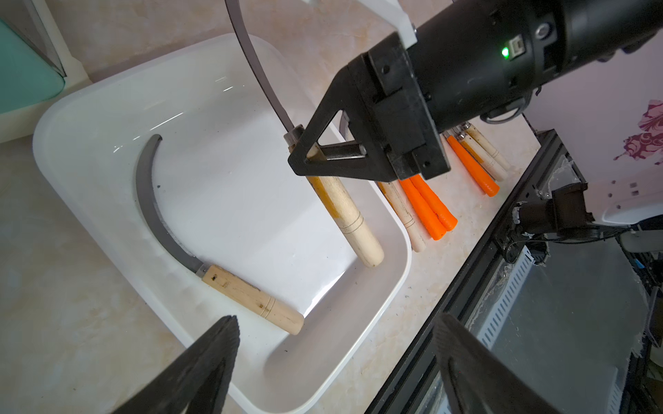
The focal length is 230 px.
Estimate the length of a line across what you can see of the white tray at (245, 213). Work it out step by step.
Real size ~ 34.8 cm
Opposite edges: (107, 78), (356, 348)
Size in the image = sqrt((356 - 107)**2 + (348 - 78)**2) = 367 px
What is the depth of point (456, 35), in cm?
10.9
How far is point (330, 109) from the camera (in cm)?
13.6
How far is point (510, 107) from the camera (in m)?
0.123
